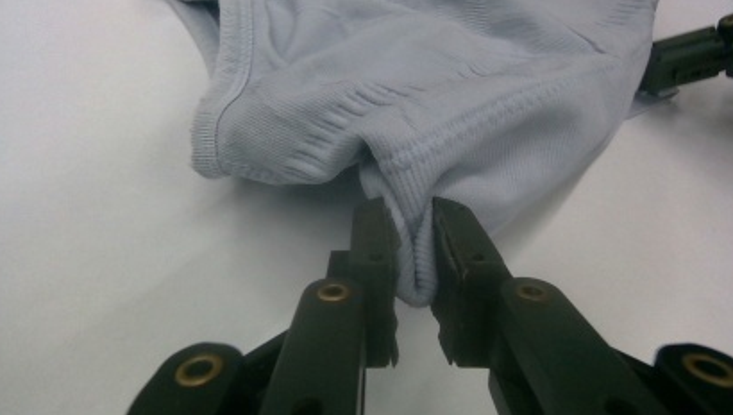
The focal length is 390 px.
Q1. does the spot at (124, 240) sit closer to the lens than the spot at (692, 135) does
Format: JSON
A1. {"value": true}

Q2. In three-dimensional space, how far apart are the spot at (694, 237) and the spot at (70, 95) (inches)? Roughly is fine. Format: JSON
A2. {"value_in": 13}

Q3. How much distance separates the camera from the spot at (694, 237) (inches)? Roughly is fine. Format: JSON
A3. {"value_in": 8}

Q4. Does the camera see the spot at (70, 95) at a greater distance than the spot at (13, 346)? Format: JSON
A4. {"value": true}

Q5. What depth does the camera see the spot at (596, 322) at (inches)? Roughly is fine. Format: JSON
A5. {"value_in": 7}

